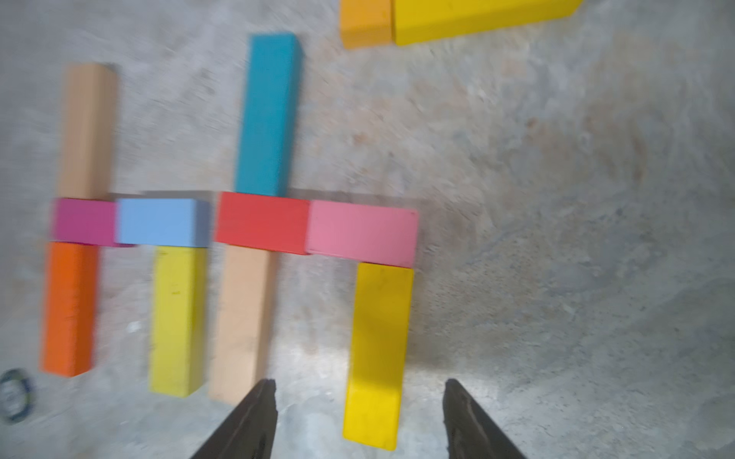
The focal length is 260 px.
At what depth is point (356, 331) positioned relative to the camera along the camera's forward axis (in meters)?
0.141

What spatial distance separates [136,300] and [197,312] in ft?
0.197

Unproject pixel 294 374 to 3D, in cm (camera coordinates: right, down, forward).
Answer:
(-3.9, 7.7, 16.3)

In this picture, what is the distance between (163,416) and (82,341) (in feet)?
0.262

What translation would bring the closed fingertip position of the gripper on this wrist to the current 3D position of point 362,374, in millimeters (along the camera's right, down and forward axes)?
(3, 16, 45)

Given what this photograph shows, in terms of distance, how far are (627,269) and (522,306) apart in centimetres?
5.1

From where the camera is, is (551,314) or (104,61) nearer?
(551,314)

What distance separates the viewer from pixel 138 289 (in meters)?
0.188

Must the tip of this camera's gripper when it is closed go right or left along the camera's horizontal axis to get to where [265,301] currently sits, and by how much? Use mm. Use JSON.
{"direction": "left", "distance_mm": 56}

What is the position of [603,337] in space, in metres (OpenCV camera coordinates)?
(0.124, 0.044, 0.129)

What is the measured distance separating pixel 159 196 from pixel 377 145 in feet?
0.522

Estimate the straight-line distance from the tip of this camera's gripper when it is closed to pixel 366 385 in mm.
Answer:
49

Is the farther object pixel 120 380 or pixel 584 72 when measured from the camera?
pixel 120 380

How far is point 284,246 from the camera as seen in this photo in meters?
0.149

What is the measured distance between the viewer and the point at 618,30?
0.130 metres

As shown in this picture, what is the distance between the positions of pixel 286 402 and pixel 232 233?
105mm

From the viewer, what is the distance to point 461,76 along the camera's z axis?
145 millimetres

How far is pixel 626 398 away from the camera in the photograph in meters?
0.126

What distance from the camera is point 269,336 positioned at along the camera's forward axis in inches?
6.57

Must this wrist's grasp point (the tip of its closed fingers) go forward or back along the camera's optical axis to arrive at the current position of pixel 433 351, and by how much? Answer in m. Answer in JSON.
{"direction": "forward", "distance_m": 0.051}

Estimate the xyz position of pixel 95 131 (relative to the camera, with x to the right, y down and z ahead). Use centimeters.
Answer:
(-18.4, -7.4, 18.2)

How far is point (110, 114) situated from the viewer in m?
0.189

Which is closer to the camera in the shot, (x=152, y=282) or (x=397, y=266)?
(x=397, y=266)

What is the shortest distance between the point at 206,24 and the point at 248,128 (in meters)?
0.091

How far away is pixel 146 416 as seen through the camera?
18.5 centimetres
